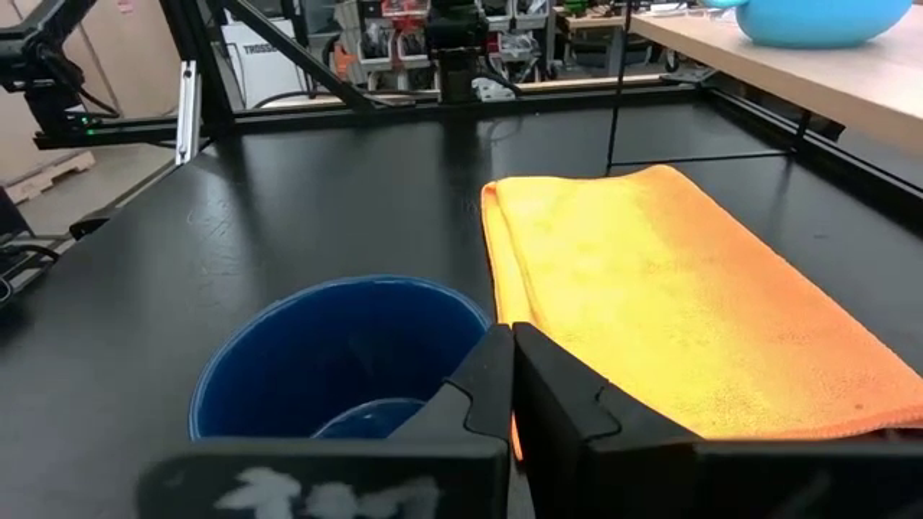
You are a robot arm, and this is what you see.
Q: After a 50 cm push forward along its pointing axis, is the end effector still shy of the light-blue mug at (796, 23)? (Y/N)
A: N
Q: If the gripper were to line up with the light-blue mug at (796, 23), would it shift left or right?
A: right
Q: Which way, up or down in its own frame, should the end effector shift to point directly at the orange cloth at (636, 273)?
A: down
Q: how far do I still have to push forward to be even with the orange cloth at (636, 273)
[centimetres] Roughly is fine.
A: 22
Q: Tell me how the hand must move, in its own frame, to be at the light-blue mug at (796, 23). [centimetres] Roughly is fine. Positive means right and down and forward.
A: (18, -9, 20)
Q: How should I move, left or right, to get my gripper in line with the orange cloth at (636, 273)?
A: right
